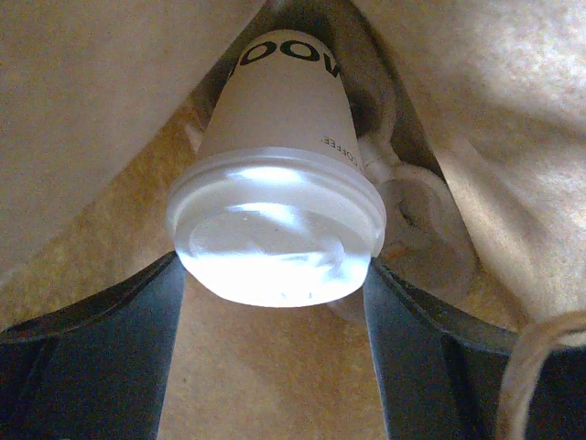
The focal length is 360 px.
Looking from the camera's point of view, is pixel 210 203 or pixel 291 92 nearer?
pixel 210 203

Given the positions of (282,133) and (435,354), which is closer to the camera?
(435,354)

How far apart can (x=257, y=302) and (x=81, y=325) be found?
0.08m

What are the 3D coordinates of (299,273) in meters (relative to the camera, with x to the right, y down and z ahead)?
(0.003, 0.020, 0.139)

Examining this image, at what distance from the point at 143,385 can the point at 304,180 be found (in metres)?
0.08

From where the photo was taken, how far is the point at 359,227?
0.13 meters

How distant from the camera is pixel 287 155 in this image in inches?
4.61

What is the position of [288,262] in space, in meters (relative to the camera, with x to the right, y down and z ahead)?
(-0.001, 0.015, 0.135)

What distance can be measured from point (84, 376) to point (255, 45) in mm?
170

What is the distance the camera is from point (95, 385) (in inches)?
3.02

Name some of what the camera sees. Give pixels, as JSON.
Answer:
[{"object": "bag", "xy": [82, 110]}]

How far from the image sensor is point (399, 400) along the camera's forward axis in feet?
0.33

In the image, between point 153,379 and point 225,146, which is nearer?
point 153,379

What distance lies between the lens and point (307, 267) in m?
0.14

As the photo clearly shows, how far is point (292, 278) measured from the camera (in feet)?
0.46

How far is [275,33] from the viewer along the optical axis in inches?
7.48

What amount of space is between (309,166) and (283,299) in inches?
2.36

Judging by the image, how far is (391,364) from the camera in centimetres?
10.7
